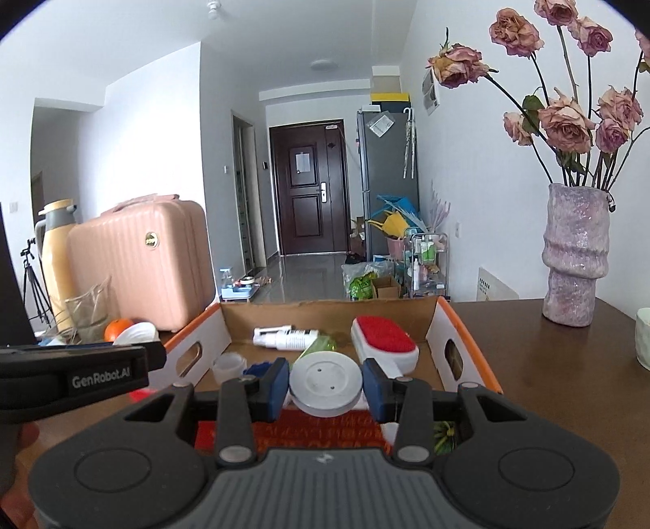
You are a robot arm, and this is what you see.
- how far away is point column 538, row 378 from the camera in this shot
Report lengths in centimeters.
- 30.1cm
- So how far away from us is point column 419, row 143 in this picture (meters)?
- 2.501m
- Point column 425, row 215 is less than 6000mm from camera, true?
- yes
